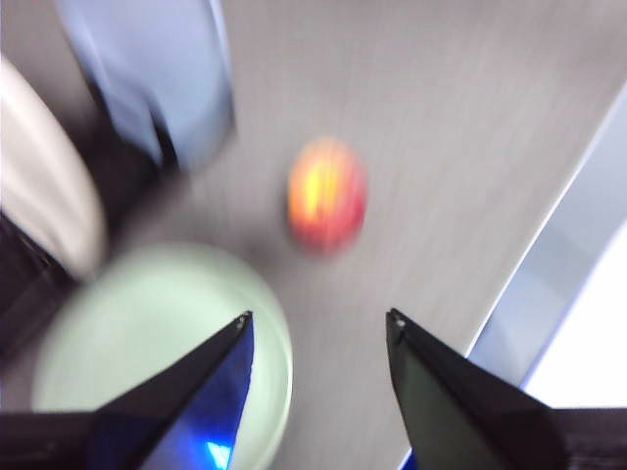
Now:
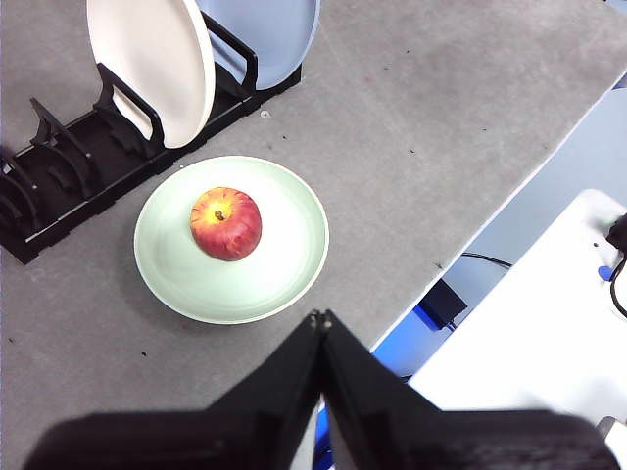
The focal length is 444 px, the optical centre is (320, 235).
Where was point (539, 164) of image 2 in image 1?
[559, 197]
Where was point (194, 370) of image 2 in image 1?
out of view
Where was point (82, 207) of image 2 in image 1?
out of view
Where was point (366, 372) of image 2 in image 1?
on the gripper
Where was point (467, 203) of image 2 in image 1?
[473, 268]
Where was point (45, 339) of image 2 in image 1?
out of view
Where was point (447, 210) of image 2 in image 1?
[447, 283]
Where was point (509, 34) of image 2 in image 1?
[498, 21]
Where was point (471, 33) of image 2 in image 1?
[450, 29]
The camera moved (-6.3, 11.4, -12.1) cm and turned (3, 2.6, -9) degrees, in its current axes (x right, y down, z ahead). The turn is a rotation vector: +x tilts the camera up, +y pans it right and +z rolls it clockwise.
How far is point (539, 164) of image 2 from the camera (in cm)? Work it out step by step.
Match in image 1: (559, 197)
Lens distortion: small
With the camera's turn undone = (559, 197) rotated by (-3, -2.6, 9) degrees = (535, 256)
Shift in y = 256 - 164 = 92 px
Pixels from centre = 256 - 235 = 21 px
Depth = (focal length · move down - pixels from centre · move ahead) / shift = (444 · 11.4 - 21 · (-12.1)) / 92 = (5061.6 - (-254.1)) / 92 = 5315.7 / 92 = 57.8 cm
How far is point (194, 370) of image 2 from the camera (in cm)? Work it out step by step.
Match in image 1: out of view, so can't triangulate
Estimated depth ≈ 42.5 cm
